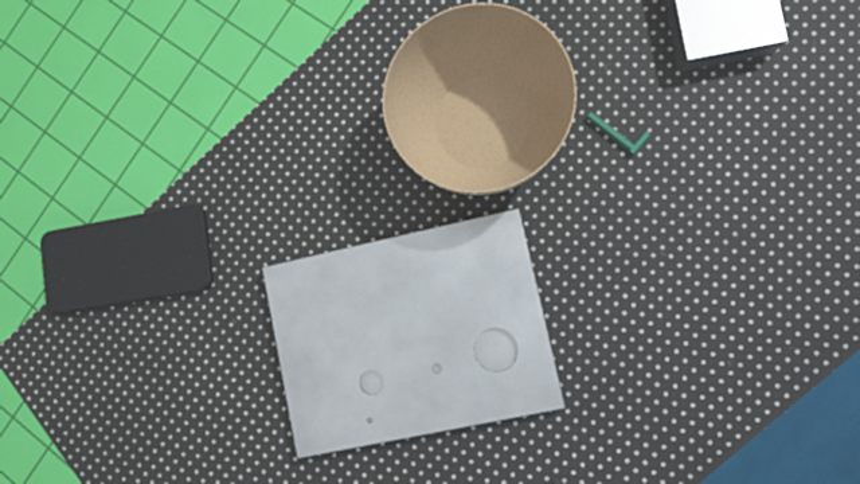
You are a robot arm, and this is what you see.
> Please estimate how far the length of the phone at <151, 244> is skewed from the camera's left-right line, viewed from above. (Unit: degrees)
9
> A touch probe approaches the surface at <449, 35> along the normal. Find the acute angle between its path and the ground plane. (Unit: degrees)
18
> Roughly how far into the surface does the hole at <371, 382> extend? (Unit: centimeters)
0.4
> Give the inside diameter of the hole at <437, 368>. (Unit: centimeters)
0.7
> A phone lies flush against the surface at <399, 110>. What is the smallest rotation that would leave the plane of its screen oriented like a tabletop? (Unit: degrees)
70
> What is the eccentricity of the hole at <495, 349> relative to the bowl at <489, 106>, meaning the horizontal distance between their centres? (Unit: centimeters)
16.5
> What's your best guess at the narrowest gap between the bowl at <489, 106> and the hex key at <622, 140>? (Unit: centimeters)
3.1
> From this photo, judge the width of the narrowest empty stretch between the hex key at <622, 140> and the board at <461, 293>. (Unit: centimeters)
8.2
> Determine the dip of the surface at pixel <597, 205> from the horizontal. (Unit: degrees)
0
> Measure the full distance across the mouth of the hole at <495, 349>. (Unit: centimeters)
3.1
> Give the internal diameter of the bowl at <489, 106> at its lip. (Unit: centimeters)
12.1
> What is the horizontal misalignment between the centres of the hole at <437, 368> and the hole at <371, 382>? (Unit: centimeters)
4.9
